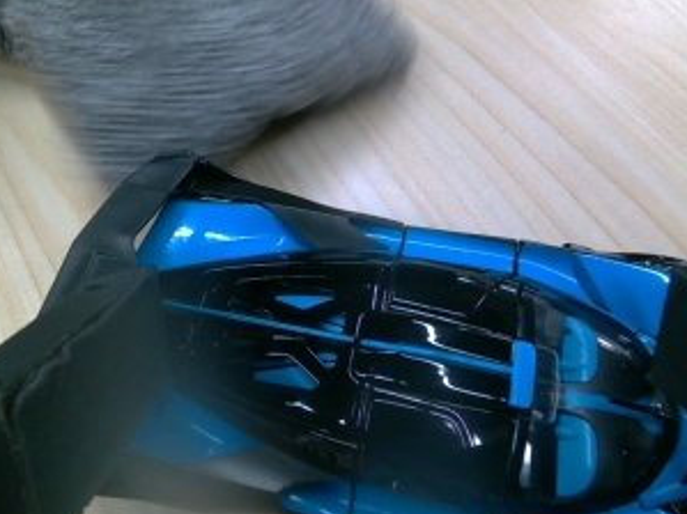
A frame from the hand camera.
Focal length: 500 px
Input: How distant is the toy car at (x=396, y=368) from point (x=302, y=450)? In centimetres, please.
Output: 2.1 cm.
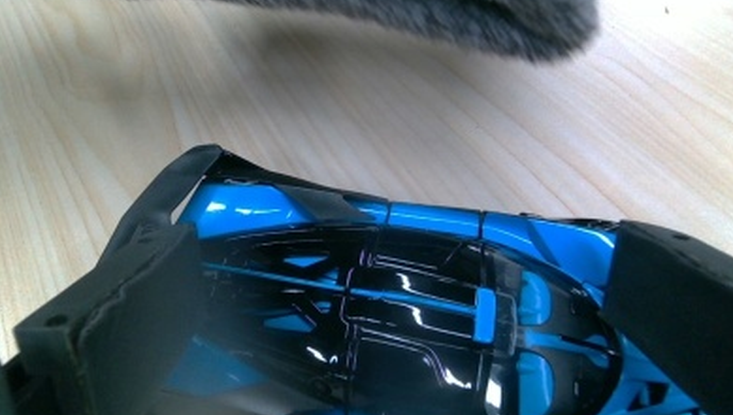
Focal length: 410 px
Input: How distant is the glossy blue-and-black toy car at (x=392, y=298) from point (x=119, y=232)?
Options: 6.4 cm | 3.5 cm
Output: 6.4 cm
